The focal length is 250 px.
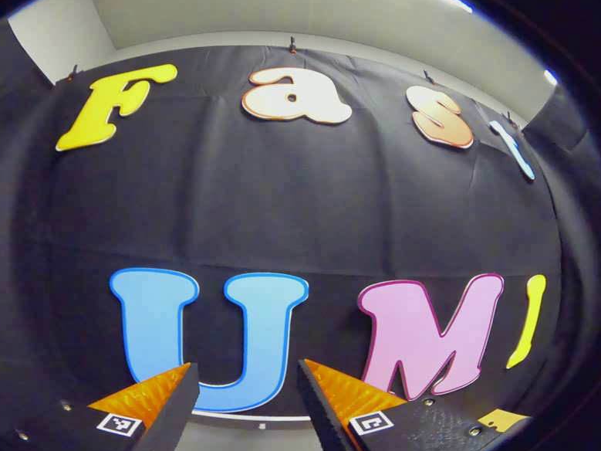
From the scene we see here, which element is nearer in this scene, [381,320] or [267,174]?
[381,320]

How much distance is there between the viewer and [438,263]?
16.36 inches

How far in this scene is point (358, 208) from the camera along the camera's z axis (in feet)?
1.424

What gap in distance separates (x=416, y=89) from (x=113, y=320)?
988 mm

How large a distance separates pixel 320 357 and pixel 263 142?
1.478 ft

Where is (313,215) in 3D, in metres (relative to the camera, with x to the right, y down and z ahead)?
(0.023, -0.019, 0.420)

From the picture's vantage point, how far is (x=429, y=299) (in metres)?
0.394

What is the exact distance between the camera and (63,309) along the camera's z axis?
0.952 ft

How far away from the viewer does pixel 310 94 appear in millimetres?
510

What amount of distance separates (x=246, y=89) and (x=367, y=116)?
28.7cm

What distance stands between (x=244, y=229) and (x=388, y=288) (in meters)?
0.270

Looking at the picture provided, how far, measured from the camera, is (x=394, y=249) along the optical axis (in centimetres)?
41.8

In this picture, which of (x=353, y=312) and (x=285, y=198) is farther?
(x=285, y=198)

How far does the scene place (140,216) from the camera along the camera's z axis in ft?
1.198

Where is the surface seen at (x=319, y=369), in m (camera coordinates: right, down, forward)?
(0.015, 0.091, 0.118)

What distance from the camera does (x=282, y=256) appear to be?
15.39 inches

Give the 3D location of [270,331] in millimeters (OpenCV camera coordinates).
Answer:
(-41, 189, 353)

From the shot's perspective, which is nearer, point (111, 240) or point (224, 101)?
point (111, 240)

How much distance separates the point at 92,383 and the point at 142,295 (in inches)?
11.37

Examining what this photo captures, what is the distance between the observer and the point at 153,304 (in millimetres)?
326

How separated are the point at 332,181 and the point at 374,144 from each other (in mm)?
149
